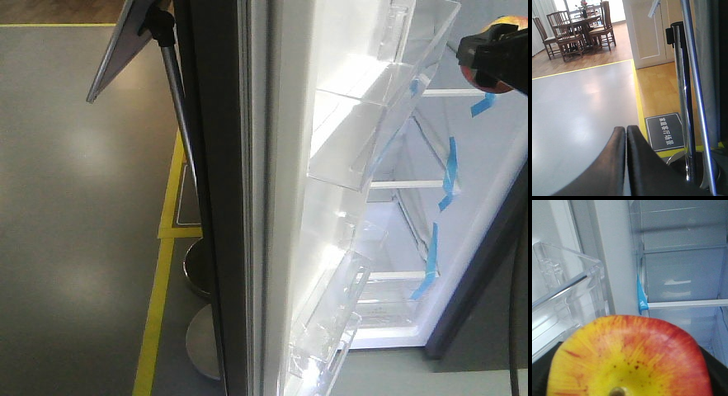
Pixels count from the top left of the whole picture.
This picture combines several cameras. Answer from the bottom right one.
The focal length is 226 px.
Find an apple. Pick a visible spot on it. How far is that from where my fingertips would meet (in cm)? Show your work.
Where the fingertips would meet: at (630, 359), depth ≈ 12.0 cm
Apple: at (630, 369), depth ≈ 8.2 cm
Ahead = object depth − fingertip depth = 8.2 − 12.0 = -3.8 cm
Right of the fingertips ≈ 0.0 cm
Down from the fingertips ≈ -0.6 cm
Total distance = √(ahead² + right² + down²) = √((-3.8)² + 0.0² + (-0.6)²) = 3.8 cm
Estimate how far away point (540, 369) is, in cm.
8.6
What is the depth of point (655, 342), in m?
0.086
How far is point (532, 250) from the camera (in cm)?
25.9
